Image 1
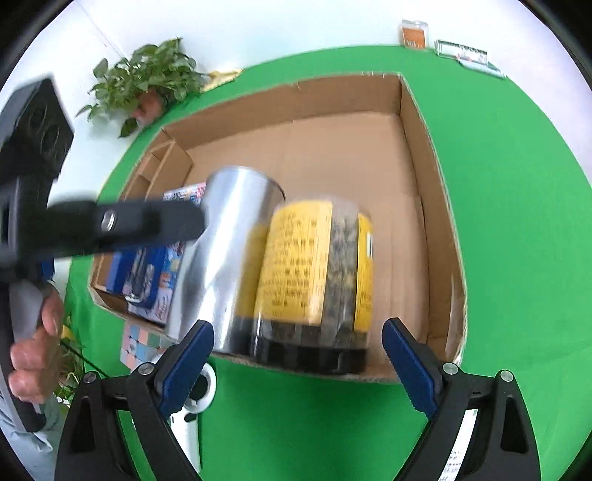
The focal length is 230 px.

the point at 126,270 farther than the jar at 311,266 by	0.08 m
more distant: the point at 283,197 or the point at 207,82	the point at 207,82
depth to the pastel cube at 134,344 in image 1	0.20 m
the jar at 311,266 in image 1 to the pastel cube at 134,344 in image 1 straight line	0.22 m
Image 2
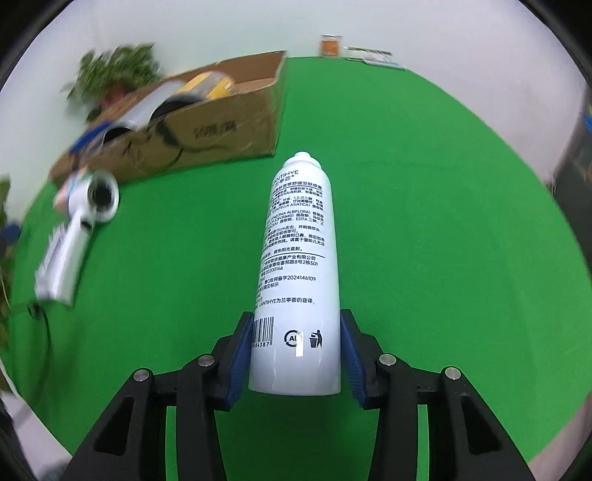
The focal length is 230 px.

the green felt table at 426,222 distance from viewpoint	0.15 m
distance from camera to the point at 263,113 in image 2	0.17 m
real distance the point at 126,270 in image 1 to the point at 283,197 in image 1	0.21 m
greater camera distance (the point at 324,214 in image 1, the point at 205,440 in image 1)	the point at 205,440 in image 1
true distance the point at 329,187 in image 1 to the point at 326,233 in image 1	0.13 m
